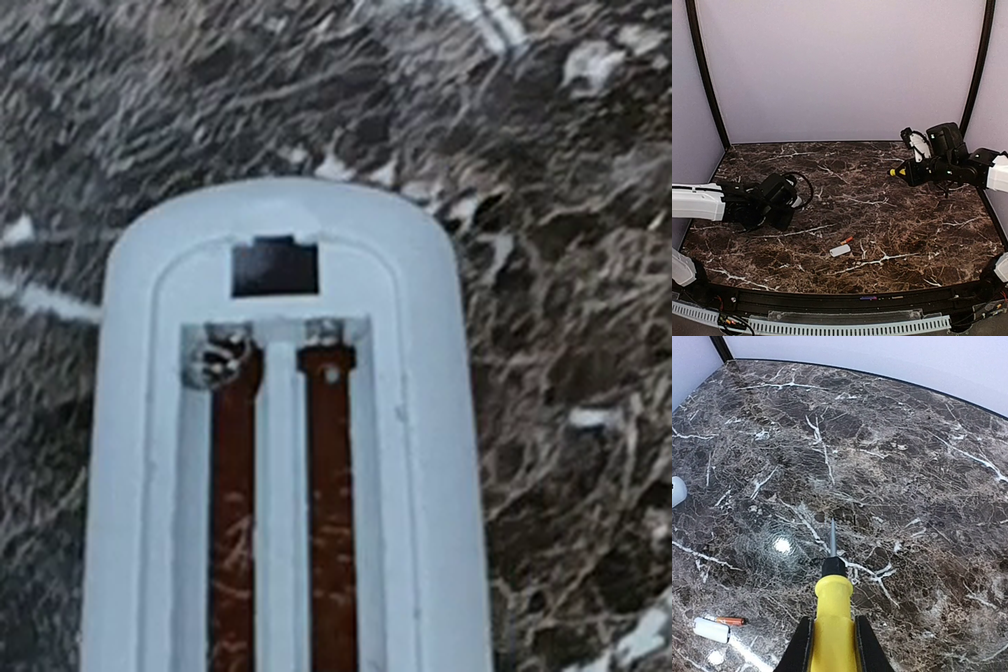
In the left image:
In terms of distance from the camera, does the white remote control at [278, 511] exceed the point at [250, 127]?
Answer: no
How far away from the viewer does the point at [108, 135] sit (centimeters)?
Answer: 22.5 cm
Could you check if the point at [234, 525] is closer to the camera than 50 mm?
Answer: no
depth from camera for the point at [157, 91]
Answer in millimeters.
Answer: 227 mm
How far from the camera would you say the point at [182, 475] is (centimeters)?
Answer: 9.9 cm
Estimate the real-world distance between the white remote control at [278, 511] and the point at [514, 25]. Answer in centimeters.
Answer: 15.7 cm
